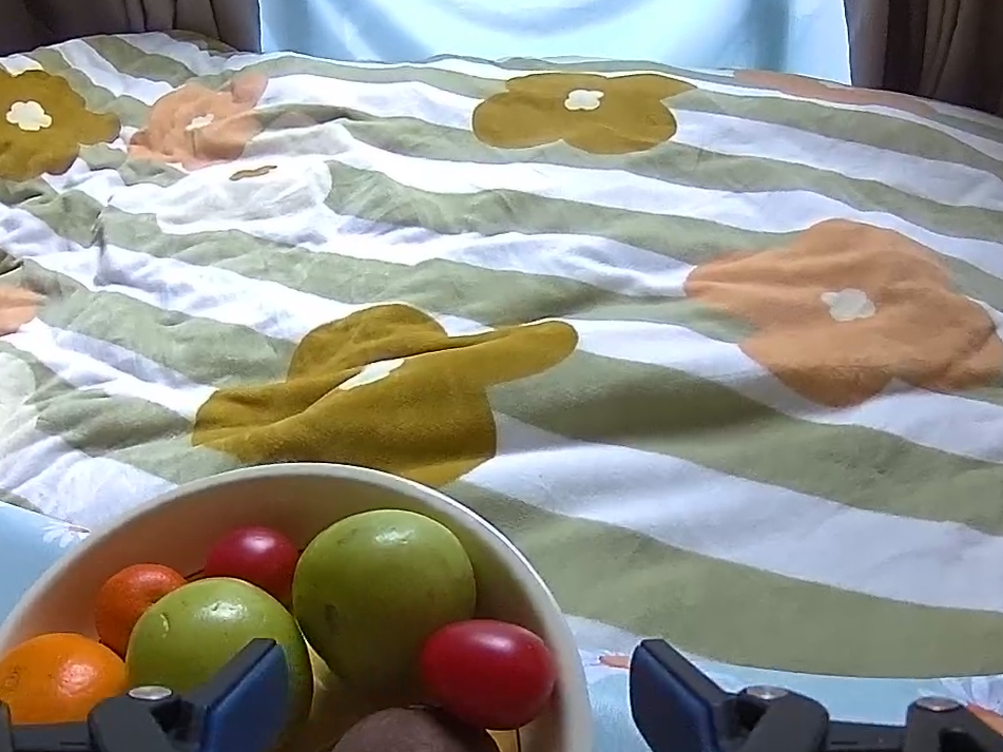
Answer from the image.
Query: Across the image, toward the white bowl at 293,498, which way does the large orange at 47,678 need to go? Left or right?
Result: Right
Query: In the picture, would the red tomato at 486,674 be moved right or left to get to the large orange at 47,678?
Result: Left
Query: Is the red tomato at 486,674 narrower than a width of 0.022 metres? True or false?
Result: False
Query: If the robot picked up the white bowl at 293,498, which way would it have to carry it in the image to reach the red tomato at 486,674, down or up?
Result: Down
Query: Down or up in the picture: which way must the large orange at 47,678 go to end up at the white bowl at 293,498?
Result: Up
